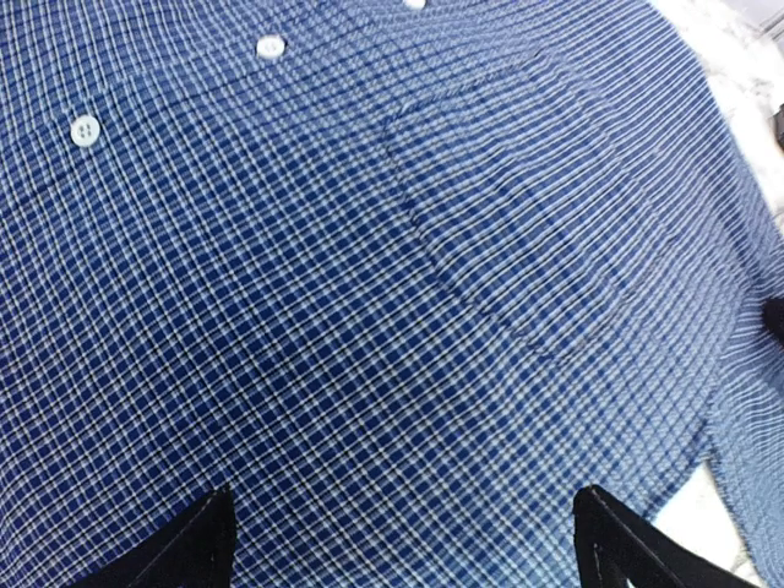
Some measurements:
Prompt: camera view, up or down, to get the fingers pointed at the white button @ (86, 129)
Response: up

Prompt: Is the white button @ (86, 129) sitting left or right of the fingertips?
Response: left

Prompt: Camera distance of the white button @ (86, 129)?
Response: approx. 12.3 cm

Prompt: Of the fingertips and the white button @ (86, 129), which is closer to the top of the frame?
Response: the white button @ (86, 129)

